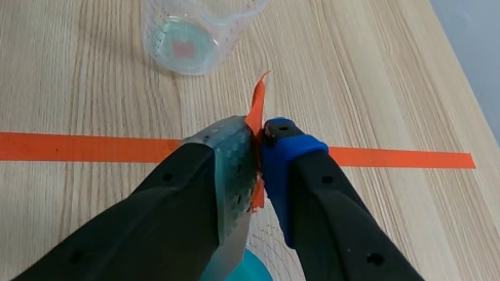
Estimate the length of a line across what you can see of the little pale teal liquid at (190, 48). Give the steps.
True size ≈ 4.8 cm
Opposite edges: (154, 36), (215, 57)
Size in pixels = √((215 - 154)² + (57 - 36)²) = 65 px
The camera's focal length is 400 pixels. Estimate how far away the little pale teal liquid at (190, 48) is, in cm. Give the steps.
Distance = focal length · true size / size in pixels = 400 · 4.8 / 65 = 29.5 cm
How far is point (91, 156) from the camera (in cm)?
27.5
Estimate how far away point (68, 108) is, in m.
0.28
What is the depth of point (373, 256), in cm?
7.0
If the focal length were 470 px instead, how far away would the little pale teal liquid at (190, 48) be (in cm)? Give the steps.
Distance = focal length · true size / size in pixels = 470 · 4.8 / 65 = 34.7 cm
